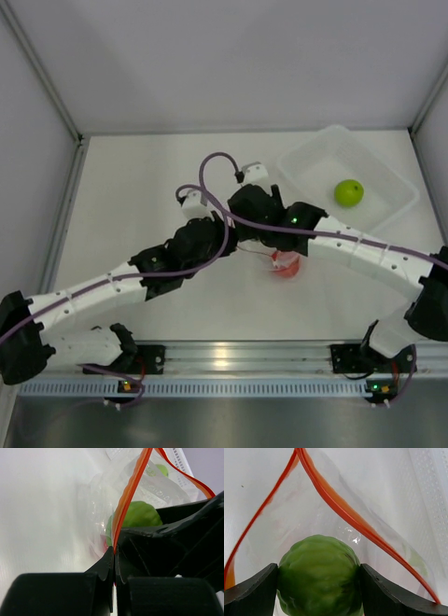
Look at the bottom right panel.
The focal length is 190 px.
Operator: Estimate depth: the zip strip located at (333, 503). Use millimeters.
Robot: 339mm.
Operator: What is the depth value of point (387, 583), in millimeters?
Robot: 102mm.
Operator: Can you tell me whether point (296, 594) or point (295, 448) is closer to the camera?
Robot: Point (296, 594).
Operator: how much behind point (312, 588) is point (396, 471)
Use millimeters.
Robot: 248mm.
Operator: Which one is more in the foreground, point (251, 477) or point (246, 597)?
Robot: Point (246, 597).
